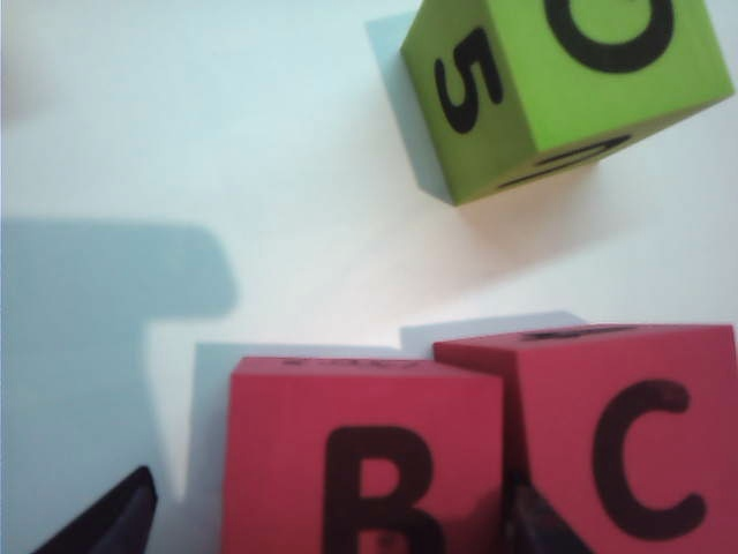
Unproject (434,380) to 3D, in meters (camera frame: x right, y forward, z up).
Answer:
(0.010, 0.097, -0.019)

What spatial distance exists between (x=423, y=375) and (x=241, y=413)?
3.3 cm

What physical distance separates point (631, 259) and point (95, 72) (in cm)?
16.2

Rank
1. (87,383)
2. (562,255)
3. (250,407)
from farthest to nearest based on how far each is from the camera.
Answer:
1. (562,255)
2. (87,383)
3. (250,407)

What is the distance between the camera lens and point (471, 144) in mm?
132

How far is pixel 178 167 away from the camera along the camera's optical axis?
0.455 ft

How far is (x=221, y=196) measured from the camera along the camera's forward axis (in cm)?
14.0

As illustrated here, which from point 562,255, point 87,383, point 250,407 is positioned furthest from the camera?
point 562,255

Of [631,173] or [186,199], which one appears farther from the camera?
[631,173]

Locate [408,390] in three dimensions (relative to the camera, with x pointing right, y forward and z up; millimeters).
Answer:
(5, 96, -21)

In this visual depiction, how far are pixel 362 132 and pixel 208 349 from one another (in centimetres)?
7.3

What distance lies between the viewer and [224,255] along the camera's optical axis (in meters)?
0.14

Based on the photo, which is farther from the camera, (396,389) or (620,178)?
(620,178)

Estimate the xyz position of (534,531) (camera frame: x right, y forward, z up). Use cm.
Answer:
(2.4, 8.2, -3.9)

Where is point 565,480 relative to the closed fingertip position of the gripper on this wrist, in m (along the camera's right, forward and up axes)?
(0.045, 0.006, -0.001)

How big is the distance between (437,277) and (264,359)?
5.5 cm

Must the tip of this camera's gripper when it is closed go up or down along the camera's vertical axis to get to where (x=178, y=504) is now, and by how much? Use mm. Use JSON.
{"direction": "down", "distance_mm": 19}

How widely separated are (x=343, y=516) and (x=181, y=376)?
6.4 cm

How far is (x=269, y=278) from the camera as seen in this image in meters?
0.14

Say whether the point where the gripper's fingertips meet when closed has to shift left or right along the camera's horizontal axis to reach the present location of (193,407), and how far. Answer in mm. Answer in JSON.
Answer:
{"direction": "left", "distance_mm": 38}

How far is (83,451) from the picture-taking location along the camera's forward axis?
129 mm

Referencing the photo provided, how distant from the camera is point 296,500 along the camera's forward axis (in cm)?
9.0

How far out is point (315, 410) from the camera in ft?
0.30

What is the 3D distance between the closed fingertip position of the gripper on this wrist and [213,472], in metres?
0.05

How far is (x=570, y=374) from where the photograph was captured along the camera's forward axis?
103 mm

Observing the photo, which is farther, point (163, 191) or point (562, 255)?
point (562, 255)

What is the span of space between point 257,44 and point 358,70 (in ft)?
0.09
